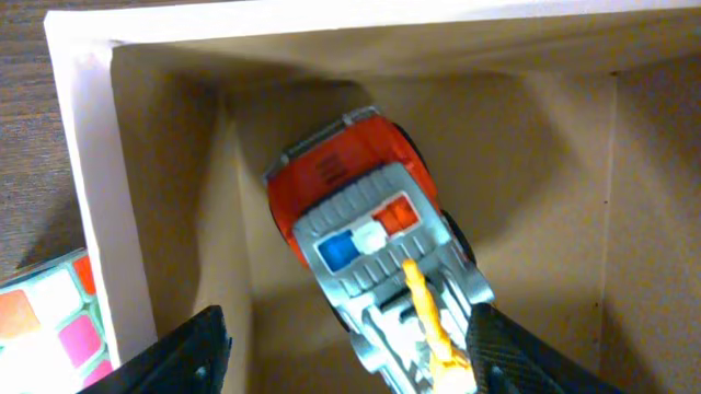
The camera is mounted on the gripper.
Point (470, 109) or point (377, 348), which one's closer?
Point (377, 348)
Point (432, 305) or point (283, 313), which one's closer?
Point (432, 305)
Point (334, 242) or point (267, 137), which one's closer?
Point (334, 242)
Compute the depth of point (440, 306) in camera coordinates. Round it.
Approximately 4 in
Point (377, 348) is how far from point (283, 313)? Round it.
Approximately 3 in
how far is it point (440, 306) to point (470, 109)
Round it.
Approximately 4 in
